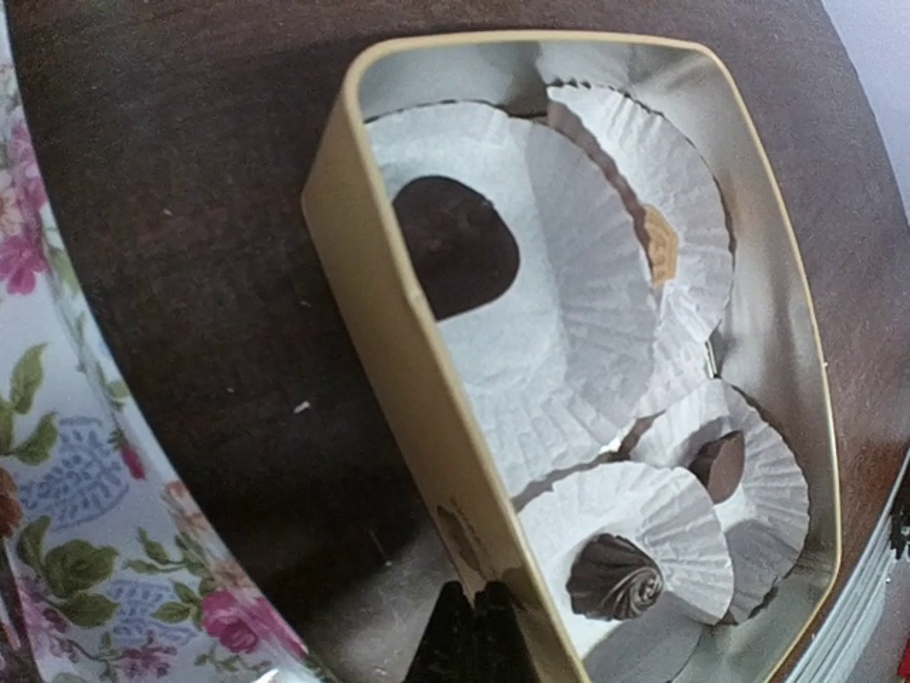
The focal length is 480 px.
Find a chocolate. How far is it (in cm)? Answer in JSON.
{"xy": [452, 246], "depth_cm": 11.6}
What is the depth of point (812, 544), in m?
0.136
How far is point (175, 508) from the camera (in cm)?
8.0
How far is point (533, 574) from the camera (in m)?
0.078
